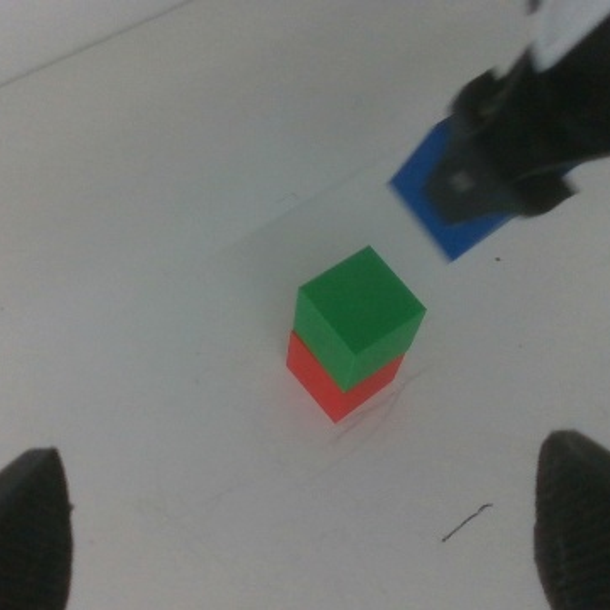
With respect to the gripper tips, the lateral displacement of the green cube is four centimetres right.
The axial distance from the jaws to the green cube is twenty-six centimetres.
